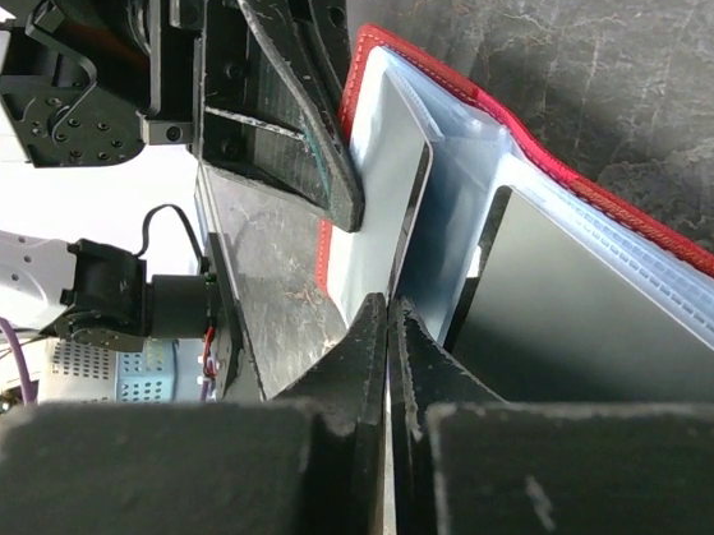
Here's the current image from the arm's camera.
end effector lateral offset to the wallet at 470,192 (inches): right: 0.8
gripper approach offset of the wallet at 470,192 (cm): 1.1
